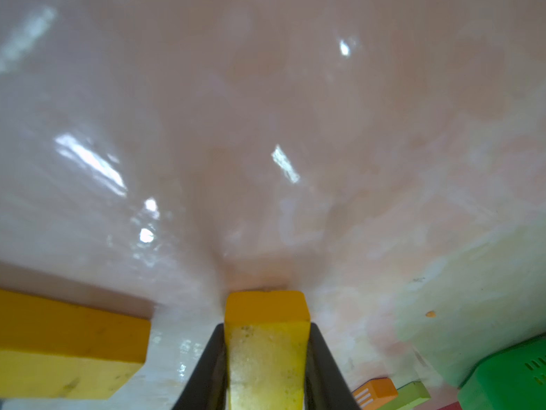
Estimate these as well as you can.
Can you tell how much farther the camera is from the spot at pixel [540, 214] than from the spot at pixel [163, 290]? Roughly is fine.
0.03 m
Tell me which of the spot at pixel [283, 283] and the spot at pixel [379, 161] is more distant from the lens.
The spot at pixel [283, 283]
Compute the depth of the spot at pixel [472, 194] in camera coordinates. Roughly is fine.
0.09 m
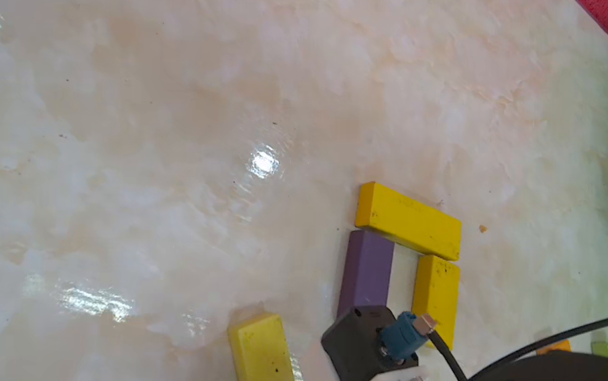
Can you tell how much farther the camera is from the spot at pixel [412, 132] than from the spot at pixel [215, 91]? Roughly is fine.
0.09 m
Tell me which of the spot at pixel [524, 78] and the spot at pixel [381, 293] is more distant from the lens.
The spot at pixel [524, 78]
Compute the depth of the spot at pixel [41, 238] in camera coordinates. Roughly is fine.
0.21 m
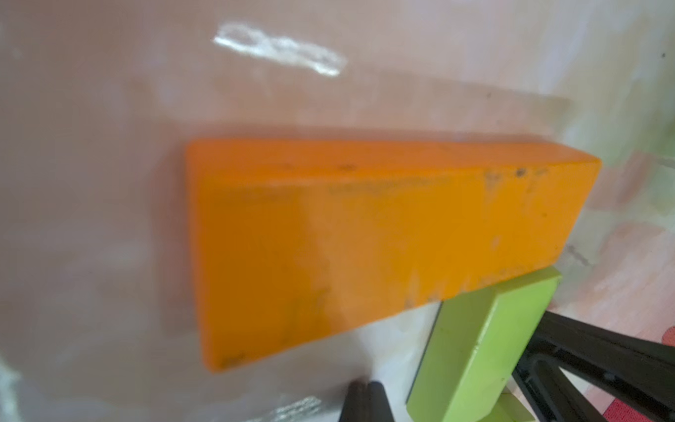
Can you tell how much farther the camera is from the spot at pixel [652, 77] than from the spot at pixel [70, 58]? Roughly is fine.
0.05 m
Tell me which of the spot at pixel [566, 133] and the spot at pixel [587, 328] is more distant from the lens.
The spot at pixel [587, 328]
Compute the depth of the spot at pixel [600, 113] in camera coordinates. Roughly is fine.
0.09 m
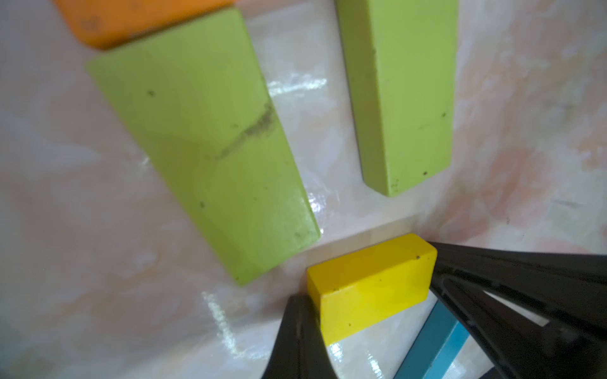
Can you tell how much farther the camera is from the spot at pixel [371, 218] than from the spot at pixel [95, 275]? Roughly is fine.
0.03 m
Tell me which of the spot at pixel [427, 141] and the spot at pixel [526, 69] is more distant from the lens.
The spot at pixel [526, 69]
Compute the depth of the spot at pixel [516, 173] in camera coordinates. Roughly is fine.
0.13 m
